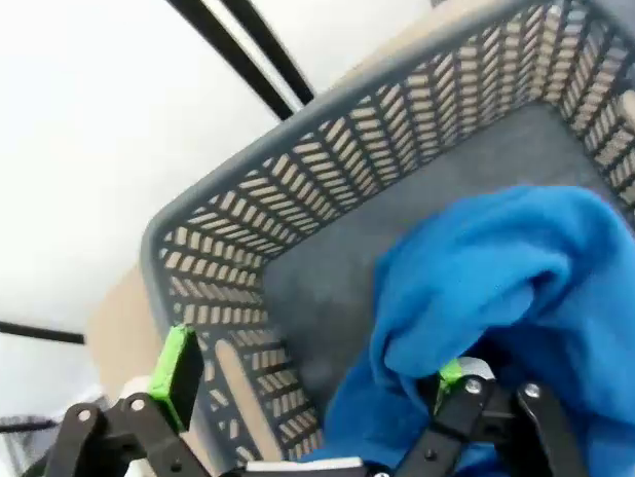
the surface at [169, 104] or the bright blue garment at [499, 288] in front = The bright blue garment at [499, 288]
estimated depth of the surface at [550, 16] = 17.7 cm
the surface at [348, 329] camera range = 27.4 cm
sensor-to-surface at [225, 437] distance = 16.2 cm
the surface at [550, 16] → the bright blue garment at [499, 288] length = 19.2 cm
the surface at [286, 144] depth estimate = 19.8 cm
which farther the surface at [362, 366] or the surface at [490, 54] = The surface at [362, 366]
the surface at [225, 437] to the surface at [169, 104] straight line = 52.5 cm
